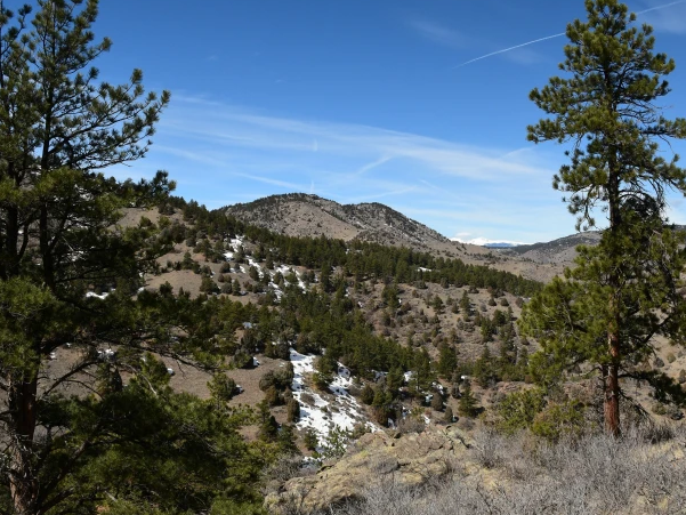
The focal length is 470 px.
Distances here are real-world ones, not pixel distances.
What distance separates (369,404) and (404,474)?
98.8 ft

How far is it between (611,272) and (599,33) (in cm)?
495

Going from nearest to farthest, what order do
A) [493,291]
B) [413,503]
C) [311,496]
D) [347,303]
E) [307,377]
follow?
[413,503]
[311,496]
[307,377]
[347,303]
[493,291]

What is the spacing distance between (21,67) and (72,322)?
3855 mm

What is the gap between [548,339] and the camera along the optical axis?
33.5 feet

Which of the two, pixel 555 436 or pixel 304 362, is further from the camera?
pixel 304 362

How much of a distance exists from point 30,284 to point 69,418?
8.92 ft

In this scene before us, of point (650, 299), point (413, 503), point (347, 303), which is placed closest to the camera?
point (413, 503)

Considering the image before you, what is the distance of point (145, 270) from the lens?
7.71 m

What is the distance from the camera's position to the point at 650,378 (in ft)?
32.0

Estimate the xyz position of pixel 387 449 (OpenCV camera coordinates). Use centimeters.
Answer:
(127, 535, 1324)

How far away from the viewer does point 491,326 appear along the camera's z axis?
57472 mm

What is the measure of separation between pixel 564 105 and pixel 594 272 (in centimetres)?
365

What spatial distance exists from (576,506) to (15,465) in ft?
23.8

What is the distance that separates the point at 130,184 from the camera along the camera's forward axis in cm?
762

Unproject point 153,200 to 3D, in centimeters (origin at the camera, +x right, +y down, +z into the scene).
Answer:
(-310, -94, 792)

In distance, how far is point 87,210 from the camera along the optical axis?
7.02m

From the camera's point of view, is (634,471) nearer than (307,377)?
Yes

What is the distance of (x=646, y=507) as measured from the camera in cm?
444

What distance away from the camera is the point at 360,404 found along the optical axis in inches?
1527

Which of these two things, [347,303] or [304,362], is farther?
[347,303]

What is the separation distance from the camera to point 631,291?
904 centimetres

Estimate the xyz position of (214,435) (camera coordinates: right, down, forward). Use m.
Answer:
(-2.13, 2.96, 8.06)
